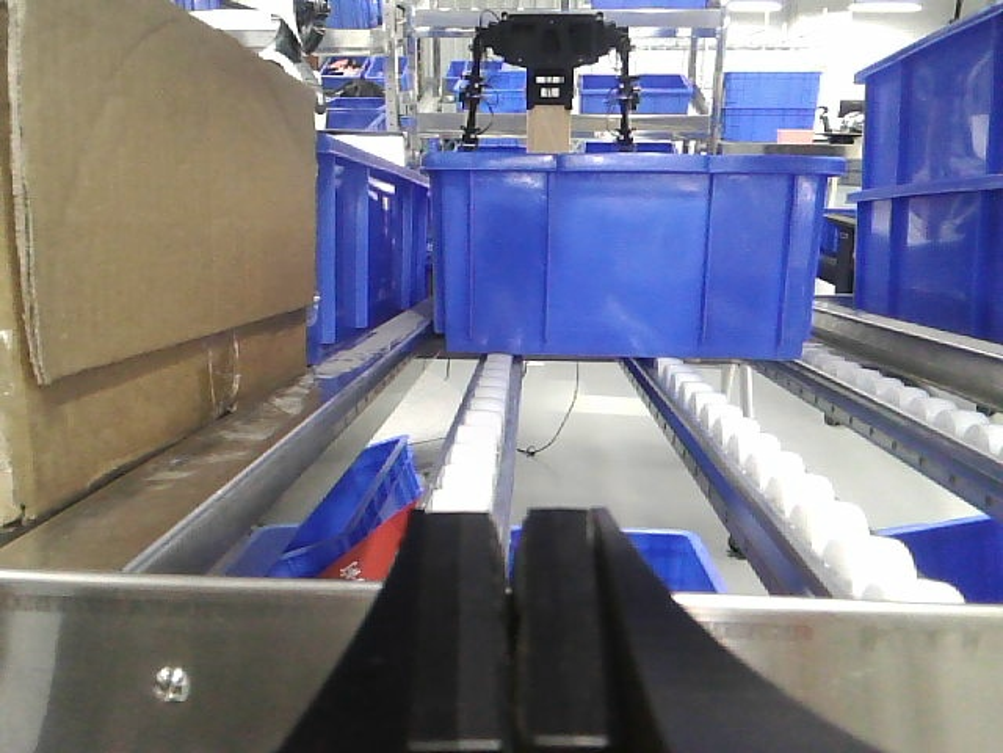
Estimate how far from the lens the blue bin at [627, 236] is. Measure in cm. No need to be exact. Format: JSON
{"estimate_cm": 66}

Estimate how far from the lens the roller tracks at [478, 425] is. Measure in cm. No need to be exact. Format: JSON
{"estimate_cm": 42}

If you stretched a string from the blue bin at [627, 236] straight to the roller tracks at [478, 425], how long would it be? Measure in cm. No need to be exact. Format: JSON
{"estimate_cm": 30}

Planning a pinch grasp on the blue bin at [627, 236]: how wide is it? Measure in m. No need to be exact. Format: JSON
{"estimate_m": 0.18}

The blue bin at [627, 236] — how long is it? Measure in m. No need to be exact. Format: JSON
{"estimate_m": 0.33}

